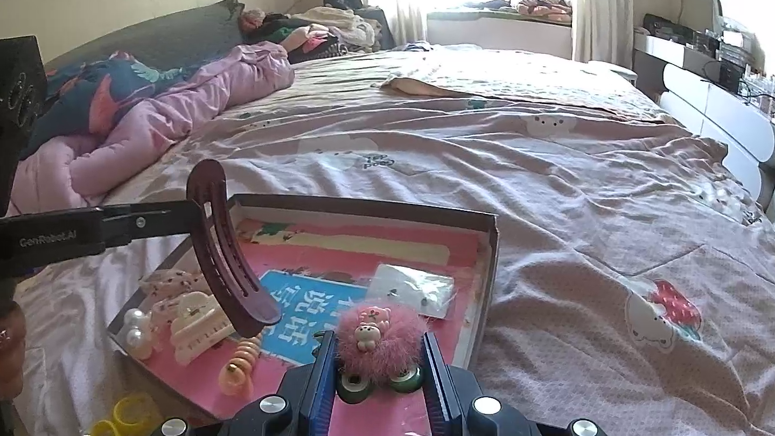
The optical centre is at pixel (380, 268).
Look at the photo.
Could you estimate the x, y, z coordinates of the pink fuzzy toy relative to the camera? I'd like them in cm, and the axes are x right, y down, z forward.

[0.0, 2.7, 11.0]

